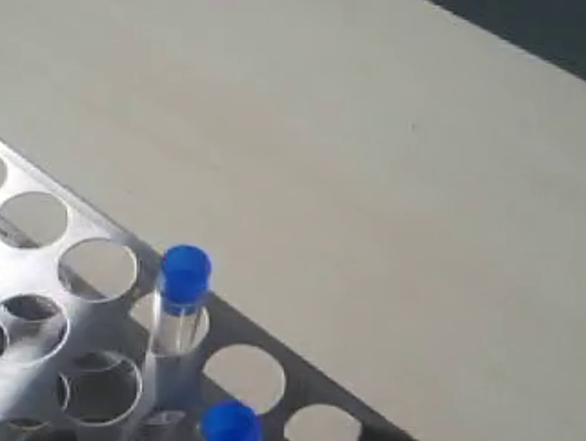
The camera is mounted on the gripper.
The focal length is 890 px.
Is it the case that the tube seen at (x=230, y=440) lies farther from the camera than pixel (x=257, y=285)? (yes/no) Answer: No
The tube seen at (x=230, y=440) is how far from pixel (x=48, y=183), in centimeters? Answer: Close to 11.6 centimeters.
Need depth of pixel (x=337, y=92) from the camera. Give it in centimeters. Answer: Somewhere near 45.7 centimeters.
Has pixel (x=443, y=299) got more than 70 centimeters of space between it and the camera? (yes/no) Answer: No
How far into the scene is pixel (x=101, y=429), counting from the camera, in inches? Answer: Maybe 8.4 inches.
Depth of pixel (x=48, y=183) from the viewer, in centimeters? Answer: Roughly 26.2 centimeters from the viewpoint.
